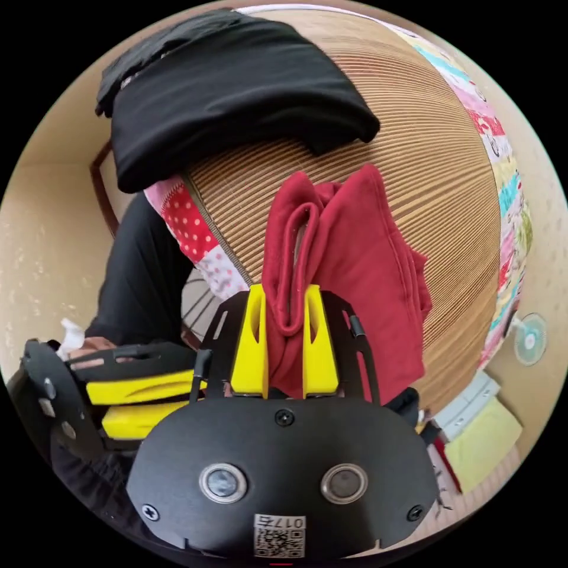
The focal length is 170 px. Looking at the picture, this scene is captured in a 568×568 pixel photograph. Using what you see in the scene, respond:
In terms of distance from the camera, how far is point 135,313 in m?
0.241

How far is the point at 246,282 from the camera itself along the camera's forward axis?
20.0 cm

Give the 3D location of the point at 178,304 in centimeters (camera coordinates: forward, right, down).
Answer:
(31.7, -23.0, 3.0)

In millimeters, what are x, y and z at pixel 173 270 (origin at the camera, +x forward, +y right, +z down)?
(282, -217, -40)

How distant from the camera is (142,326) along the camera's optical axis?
0.254 meters

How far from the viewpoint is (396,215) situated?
0.610ft

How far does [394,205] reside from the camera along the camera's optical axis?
0.593ft

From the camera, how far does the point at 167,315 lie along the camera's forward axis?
0.294 m

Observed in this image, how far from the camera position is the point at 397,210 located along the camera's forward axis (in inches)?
7.22

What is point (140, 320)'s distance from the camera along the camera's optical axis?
9.83 inches

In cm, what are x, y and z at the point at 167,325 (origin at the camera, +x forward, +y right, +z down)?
(29.7, -25.0, 7.5)

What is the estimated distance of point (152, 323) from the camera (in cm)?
27.0
